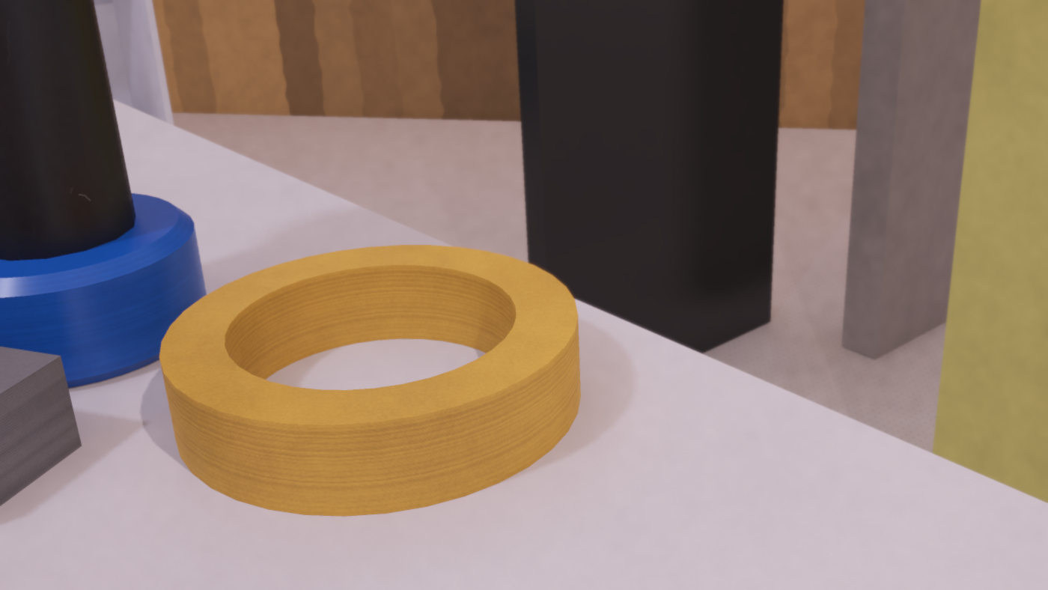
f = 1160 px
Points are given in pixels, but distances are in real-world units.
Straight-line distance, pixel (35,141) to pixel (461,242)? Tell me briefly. Somewhere around 8.3 feet.
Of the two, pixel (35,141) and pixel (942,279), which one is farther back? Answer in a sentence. I'd go with pixel (942,279).
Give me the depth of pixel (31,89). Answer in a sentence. It's about 1.0 feet away.
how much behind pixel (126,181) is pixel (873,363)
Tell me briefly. 6.0 feet behind.
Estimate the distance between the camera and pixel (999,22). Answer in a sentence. The camera is 4.1 feet from pixel (999,22).
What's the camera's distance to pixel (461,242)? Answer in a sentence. Its depth is about 9.4 feet.
